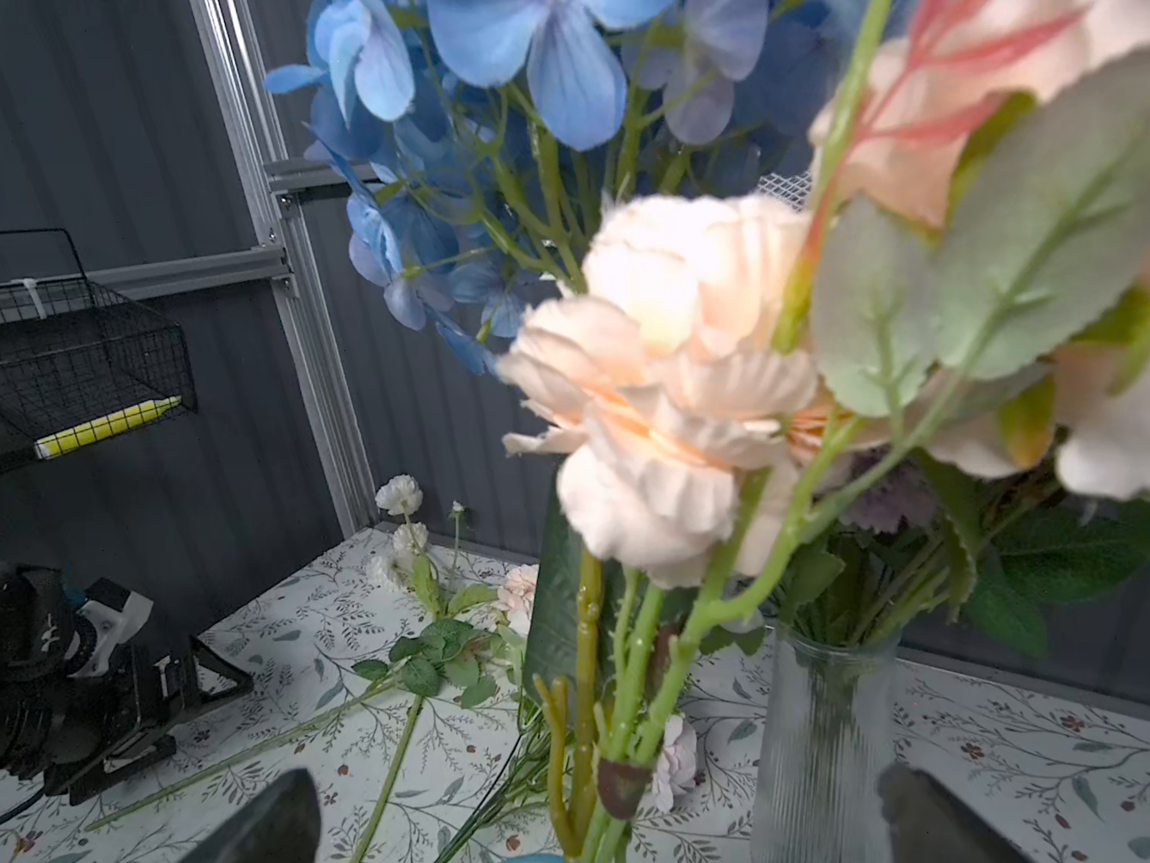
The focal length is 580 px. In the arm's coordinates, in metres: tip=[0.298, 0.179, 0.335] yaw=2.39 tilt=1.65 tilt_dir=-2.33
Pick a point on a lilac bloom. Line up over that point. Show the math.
Lilac bloom: at (508, 18)
Going straight down, the gripper lands: below the image
Gap right in the image ≈ -0.012 m
Gap up in the image ≈ 0.064 m
Image right, in the arm's axes = (cos(yaw), sin(yaw)) = (cos(2.39), sin(2.39)) = (-0.731, 0.683)
Image up, in the arm's axes = (-sin(yaw), cos(yaw)) = (-0.683, -0.731)
Move = gap right × image right + gap up × image up = -0.012 × (-0.731, 0.683) + 0.064 × (-0.683, -0.731) = (-0.035, -0.055) m
Target = tip + move = (0.298, 0.179) + (-0.035, -0.055) = (0.263, 0.124) m
Length of the move = √((-0.035)² + (-0.055)²) = 0.065 m
Already lined up (within 0.02 m)? 0.065 ≥ 0.02, so no
